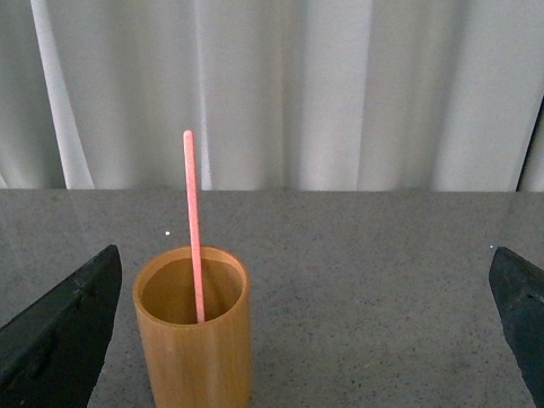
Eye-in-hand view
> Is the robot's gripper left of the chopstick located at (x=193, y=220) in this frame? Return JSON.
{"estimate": false}
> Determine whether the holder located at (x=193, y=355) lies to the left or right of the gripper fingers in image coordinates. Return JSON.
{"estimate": "left"}
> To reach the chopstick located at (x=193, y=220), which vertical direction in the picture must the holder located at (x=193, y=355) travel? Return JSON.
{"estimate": "up"}
